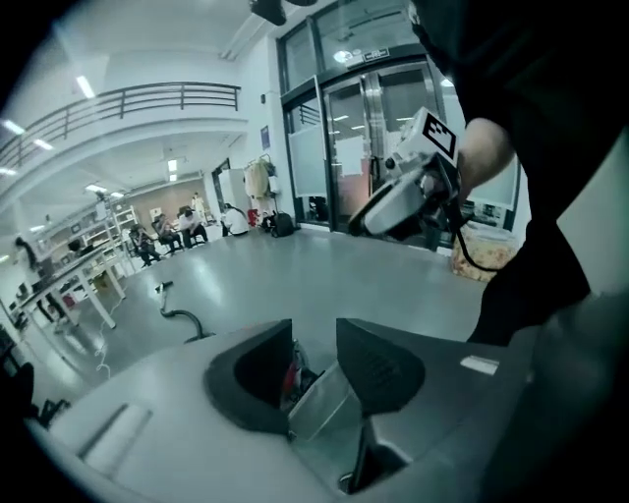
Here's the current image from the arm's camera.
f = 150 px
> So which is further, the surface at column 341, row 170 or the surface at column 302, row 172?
the surface at column 302, row 172
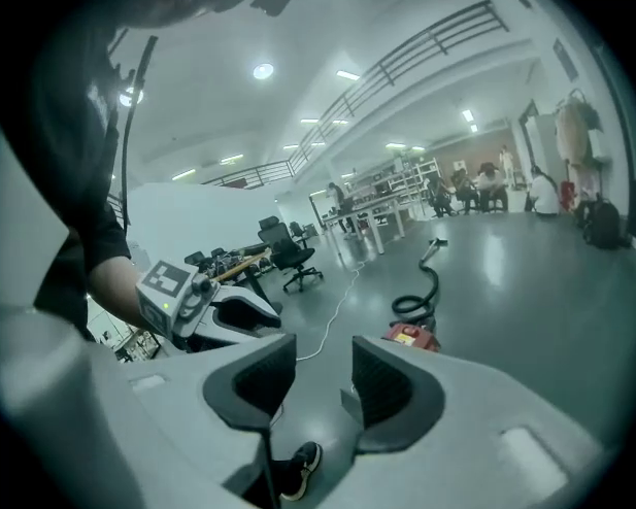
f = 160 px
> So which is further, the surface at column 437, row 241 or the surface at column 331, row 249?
the surface at column 331, row 249
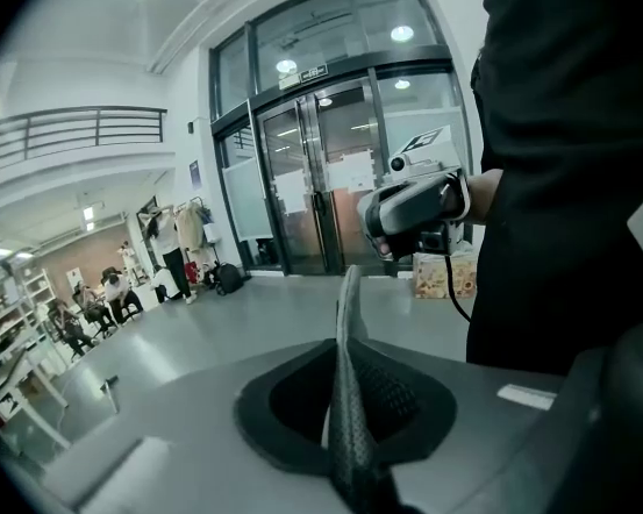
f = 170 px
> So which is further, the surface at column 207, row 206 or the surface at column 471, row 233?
the surface at column 207, row 206
